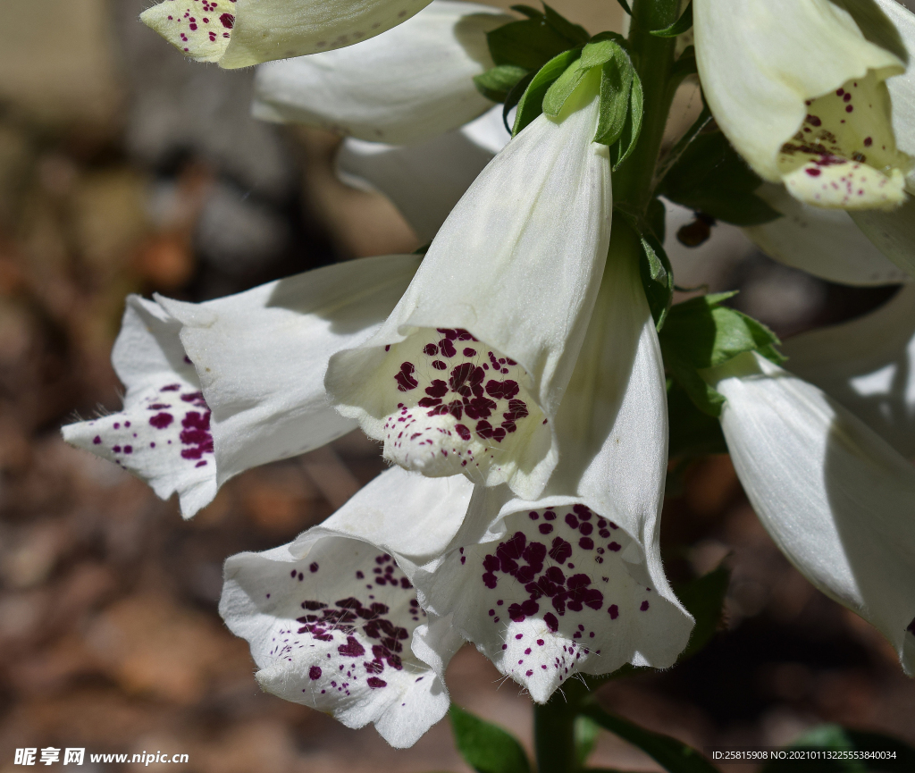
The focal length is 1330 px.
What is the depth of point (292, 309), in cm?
16.6
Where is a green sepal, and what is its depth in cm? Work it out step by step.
Pixel: (710, 344)
Edges: (670, 374), (750, 316)
Span in pixels = √((750 - 670)² + (374 - 316)²) = 99 px
True span ≈ 1.2 cm
Distance = focal length × true span / span in pixels = 1330 × 1.2 / 99 = 16.1 cm
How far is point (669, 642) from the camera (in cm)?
14.6
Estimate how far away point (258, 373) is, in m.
0.160
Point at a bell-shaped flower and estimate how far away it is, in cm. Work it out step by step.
Pixel: (578, 525)
Edges: (531, 693), (630, 254)
Span in pixels = √((630 - 531)² + (693 - 254)²) = 450 px
True span ≈ 5.0 cm
Distance = focal length × true span / span in pixels = 1330 × 5.0 / 450 = 14.8 cm
